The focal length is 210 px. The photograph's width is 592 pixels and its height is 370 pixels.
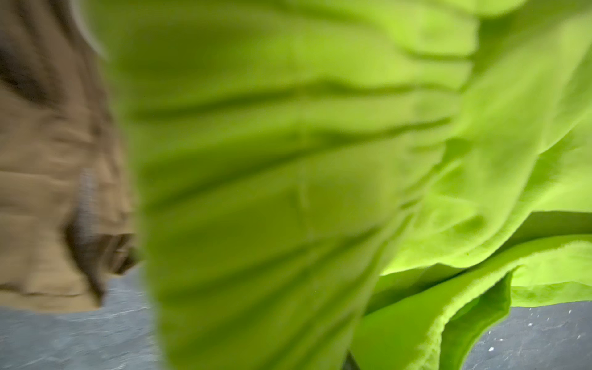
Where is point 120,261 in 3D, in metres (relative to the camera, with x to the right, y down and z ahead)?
(-0.100, 0.046, 0.119)

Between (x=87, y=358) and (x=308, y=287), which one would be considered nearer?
(x=308, y=287)

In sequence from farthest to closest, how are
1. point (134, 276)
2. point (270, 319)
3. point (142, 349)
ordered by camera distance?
point (142, 349)
point (134, 276)
point (270, 319)

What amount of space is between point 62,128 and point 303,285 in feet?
0.426

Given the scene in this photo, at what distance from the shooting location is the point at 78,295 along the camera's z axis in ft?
0.348

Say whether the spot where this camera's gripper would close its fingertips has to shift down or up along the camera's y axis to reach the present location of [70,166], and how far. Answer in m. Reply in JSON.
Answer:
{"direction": "up", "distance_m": 0.056}

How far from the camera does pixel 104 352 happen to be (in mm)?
165

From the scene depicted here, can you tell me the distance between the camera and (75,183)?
0.103 m

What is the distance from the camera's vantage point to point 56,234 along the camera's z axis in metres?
0.098

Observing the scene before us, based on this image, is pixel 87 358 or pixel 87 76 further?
pixel 87 358

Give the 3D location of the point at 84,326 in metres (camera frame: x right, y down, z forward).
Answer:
(-0.156, 0.104, 0.154)

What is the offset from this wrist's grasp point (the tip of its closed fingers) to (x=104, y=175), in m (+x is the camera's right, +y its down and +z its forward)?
(-0.099, -0.051, 0.014)

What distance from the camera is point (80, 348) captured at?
6.30 inches

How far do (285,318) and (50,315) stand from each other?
0.191 meters

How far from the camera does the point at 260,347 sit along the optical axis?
83 mm

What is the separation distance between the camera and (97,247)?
0.374 ft

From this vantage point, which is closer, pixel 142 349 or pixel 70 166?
pixel 70 166

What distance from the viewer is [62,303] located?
0.347ft

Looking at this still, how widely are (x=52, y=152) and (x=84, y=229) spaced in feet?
0.128

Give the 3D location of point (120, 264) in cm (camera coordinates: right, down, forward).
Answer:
(-10.1, 4.7, 12.0)

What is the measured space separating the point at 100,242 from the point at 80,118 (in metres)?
0.063

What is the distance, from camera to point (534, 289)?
225 mm

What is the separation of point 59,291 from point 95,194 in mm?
47

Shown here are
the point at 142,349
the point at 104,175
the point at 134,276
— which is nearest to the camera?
the point at 104,175

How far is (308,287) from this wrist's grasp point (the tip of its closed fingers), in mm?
8

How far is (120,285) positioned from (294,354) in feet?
0.468
